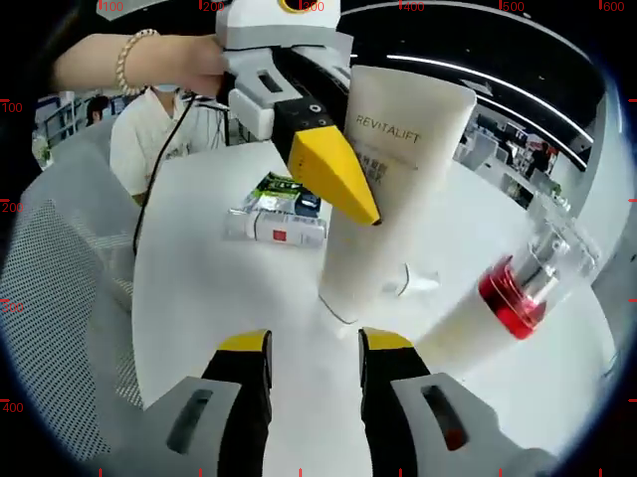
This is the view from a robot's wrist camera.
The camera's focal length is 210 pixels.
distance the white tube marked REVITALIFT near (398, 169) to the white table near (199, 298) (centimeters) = 20.1
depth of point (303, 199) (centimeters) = 32.9
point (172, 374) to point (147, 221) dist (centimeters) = 25.1
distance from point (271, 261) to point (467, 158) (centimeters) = 220.4
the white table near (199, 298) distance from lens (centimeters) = 18.1
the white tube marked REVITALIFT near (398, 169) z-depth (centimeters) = 7.8
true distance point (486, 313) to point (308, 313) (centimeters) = 15.1
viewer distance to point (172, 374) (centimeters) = 11.8
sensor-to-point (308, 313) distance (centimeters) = 18.6
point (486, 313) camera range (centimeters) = 6.1
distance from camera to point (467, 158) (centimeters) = 156.7
